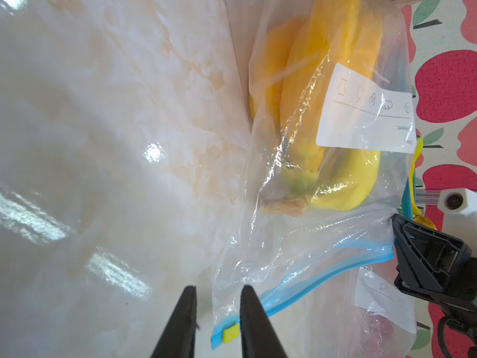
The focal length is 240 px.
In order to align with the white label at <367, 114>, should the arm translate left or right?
right
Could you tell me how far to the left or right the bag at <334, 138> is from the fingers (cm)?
Probably 8.5 centimetres to the right.
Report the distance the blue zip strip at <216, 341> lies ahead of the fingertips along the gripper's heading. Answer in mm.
Roughly 42 millimetres ahead of the tips.
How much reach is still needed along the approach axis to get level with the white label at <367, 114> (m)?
Roughly 0.116 metres.
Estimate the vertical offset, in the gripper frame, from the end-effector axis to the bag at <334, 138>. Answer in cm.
Move the gripper 2.3 centimetres up.
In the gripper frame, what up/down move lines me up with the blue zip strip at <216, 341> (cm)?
Move the gripper 10.8 centimetres down.
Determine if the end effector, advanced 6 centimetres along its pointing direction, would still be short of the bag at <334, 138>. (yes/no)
Yes.
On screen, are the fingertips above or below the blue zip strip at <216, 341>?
In the photo, the fingertips are above the blue zip strip at <216, 341>.
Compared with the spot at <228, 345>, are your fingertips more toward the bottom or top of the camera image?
The fingertips are closer to the top edge than the spot at <228, 345>.
